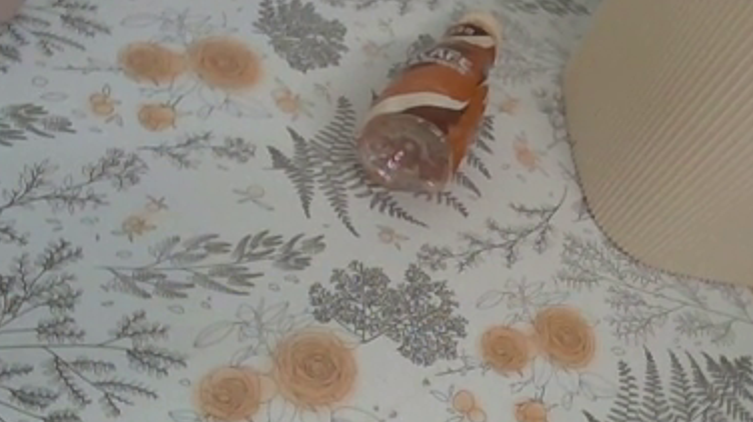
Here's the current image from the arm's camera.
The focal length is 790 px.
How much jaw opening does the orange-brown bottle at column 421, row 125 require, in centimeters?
Roughly 5.0 cm.
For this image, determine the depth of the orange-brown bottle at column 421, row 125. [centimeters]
It's 41.2 cm away.
